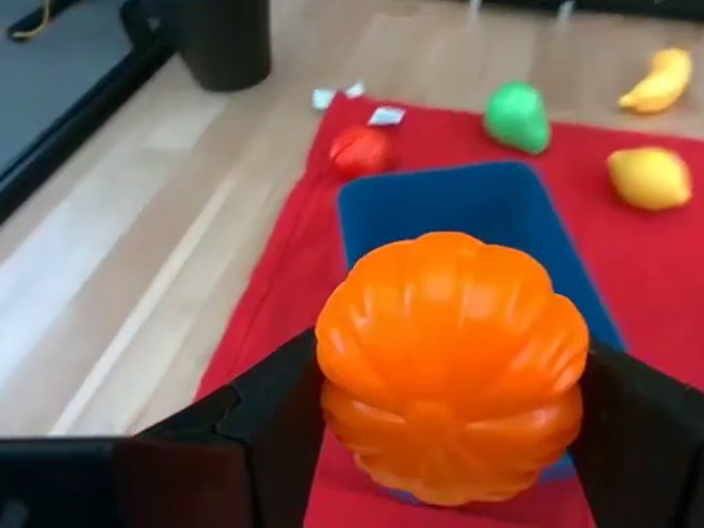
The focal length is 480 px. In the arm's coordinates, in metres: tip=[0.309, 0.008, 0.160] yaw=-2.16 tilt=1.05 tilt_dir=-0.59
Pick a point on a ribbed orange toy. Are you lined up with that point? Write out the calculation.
Ribbed orange toy: at (453, 364)
Where the gripper would land if lowered vertically: (436, 351)
Error right in the image ≈ 0.000 m
Error up in the image ≈ -0.019 m
Image right, in the arm's axes = (cos(yaw), sin(yaw)) = (cos(-2.16), sin(-2.16)) = (-0.556, -0.831)
Image up, in the arm's axes = (-sin(yaw), cos(yaw)) = (0.831, -0.556)
Move = error right · image right + error up · image up = 0.000 · (-0.556, -0.831) + (-0.019) · (0.831, -0.556) = (-0.016, 0.011) m
Goal = tip + move = (0.309, 0.008) + (-0.016, 0.011) = (0.293, 0.019) m
Distance to move = √((-0.016)² + 0.011²) = 0.019 m
Lined up (within 0.02 m)? 0.019 < 0.02, so yes
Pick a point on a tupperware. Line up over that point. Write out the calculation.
Tupperware: at (458, 210)
Where the gripper would land if lowered vertically: (436, 351)
Error right in the image ≈ 0.035 m
Error up in the image ≈ 0.183 m
Image right, in the arm's axes = (cos(yaw), sin(yaw)) = (cos(-2.16), sin(-2.16)) = (-0.556, -0.831)
Image up, in the arm's axes = (-sin(yaw), cos(yaw)) = (0.831, -0.556)
Move = error right · image right + error up · image up = 0.035 · (-0.556, -0.831) + 0.183 · (0.831, -0.556) = (0.133, -0.131) m
Goal = tip + move = (0.309, 0.008) + (0.133, -0.131) = (0.442, -0.123) m
Distance to move = √(0.133² + (-0.131)²) = 0.187 m
Lined up before the move (within 0.02 m)? 0.187 ≥ 0.02, so no
